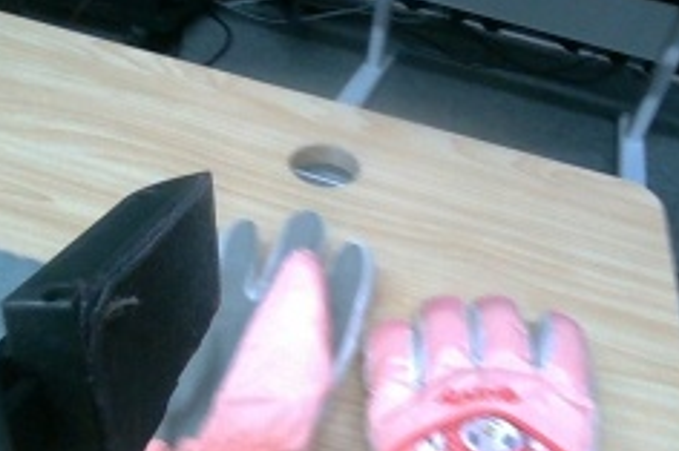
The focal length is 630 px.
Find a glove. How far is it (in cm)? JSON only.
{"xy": [481, 397], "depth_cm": 26.3}
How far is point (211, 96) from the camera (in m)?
0.492
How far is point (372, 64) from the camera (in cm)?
173.6
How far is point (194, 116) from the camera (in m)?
0.467
